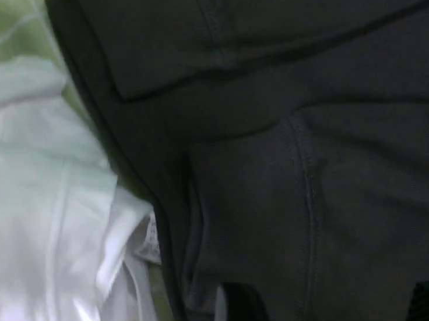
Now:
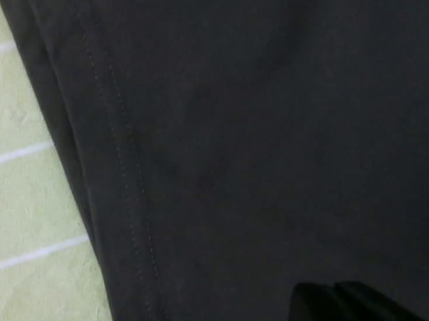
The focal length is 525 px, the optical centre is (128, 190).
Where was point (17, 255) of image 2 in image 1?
out of view
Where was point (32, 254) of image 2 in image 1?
out of view
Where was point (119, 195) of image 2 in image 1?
out of view
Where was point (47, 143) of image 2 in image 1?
out of view
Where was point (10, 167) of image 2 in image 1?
out of view
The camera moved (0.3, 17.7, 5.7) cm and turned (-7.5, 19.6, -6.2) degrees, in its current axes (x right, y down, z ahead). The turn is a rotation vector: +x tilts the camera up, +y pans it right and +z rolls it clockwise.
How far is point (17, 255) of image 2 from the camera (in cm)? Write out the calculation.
Same point in image 1: out of view, so can't triangulate
Depth by eye ≈ 20.5 cm
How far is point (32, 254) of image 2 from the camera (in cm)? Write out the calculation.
Same point in image 1: out of view, so can't triangulate
Depth by eye ≈ 20.6 cm
